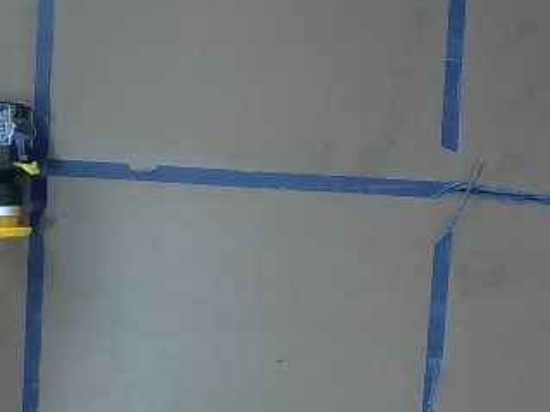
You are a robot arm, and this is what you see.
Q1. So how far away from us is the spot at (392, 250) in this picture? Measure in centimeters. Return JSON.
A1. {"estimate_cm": 46.9}

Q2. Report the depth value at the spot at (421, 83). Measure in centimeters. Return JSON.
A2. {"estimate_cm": 46.0}

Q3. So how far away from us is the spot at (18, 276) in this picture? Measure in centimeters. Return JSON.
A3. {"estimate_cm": 49.9}

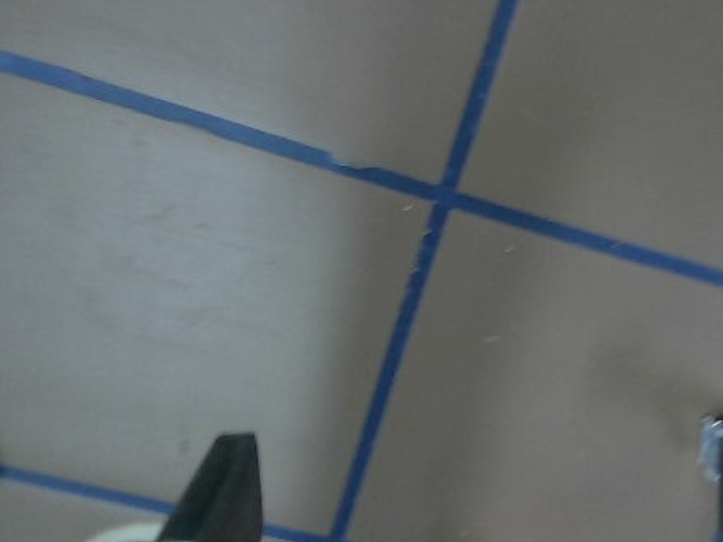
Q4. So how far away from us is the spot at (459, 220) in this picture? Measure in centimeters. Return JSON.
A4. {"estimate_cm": 38.9}

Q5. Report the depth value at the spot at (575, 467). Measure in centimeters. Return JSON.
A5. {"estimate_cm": 45.5}

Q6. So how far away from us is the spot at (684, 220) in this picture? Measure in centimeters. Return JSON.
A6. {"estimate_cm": 39.6}

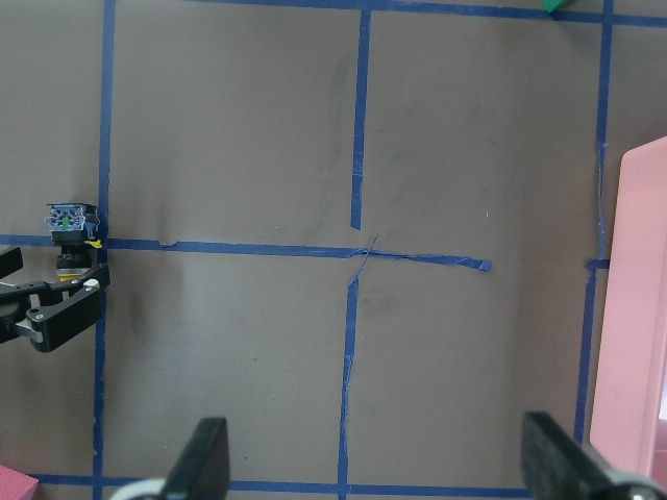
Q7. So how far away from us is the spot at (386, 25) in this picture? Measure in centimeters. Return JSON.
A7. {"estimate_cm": 45.9}

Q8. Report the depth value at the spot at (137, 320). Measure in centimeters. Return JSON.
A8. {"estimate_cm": 46.9}

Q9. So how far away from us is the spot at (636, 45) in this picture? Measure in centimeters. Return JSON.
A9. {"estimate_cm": 46.6}

